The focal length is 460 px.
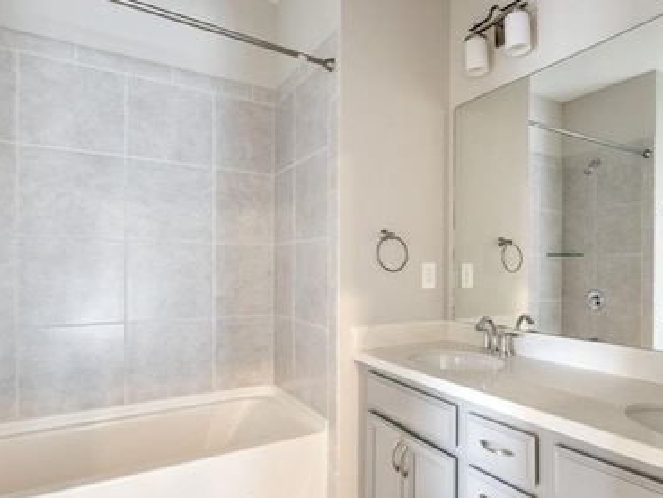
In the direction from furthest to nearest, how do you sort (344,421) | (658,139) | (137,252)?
1. (137,252)
2. (344,421)
3. (658,139)

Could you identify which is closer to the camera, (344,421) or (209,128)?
(344,421)

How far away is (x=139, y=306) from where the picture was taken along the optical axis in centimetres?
240

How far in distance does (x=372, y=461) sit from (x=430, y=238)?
1.03m

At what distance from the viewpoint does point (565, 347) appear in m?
1.58

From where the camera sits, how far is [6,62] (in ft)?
7.24

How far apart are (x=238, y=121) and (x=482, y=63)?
4.42 ft

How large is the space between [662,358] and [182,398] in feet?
7.15

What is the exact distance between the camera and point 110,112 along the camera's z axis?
2.38 metres

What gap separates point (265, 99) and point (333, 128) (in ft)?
2.80

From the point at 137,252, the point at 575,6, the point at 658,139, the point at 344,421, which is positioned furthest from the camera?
the point at 137,252

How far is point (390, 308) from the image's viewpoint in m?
2.05

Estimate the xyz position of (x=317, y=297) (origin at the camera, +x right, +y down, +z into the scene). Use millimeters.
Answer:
(-49, 229, 2141)

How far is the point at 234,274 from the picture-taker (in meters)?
2.61

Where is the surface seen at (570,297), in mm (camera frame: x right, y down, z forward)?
(904, 182, 1593)

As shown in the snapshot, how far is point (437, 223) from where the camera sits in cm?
217

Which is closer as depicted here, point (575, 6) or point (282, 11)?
point (575, 6)

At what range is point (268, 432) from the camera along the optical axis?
2331mm

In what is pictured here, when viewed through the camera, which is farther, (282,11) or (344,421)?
(282,11)

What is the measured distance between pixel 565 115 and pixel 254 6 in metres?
1.86

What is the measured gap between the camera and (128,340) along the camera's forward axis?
7.79 feet

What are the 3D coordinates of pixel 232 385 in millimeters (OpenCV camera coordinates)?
(-516, 753, 2574)

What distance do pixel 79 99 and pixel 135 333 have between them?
3.67 feet
